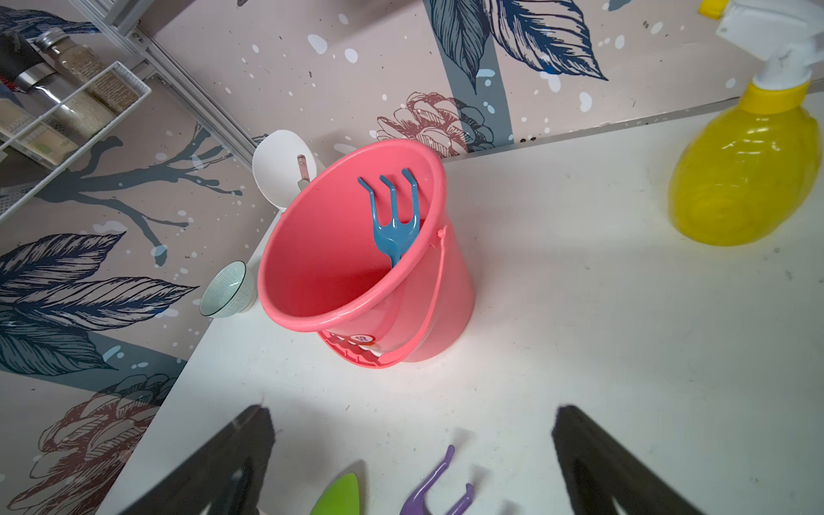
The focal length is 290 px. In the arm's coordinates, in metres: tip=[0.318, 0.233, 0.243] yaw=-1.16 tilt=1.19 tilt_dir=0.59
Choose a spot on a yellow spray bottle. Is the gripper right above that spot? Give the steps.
Yellow spray bottle: at (745, 174)
Going straight down, the gripper lands at: (523, 477)
Offset right in the image ≈ 0.226 m
Offset up in the image ≈ 0.173 m
Image right, in the arm's axes = (cos(yaw), sin(yaw)) = (cos(-1.16), sin(-1.16)) = (0.399, -0.917)
Image up, in the arm's axes = (-sin(yaw), cos(yaw)) = (0.917, 0.399)
Move = offset right × image right + offset up × image up = 0.226 × (0.399, -0.917) + 0.173 × (0.917, 0.399) = (0.249, -0.138) m
New position = tip + move = (0.318, 0.233) + (0.249, -0.138) = (0.567, 0.095) m
Distance to move = √(0.249² + (-0.138)²) = 0.285 m
Lined up (within 0.02 m)? 0.285 ≥ 0.02, so no
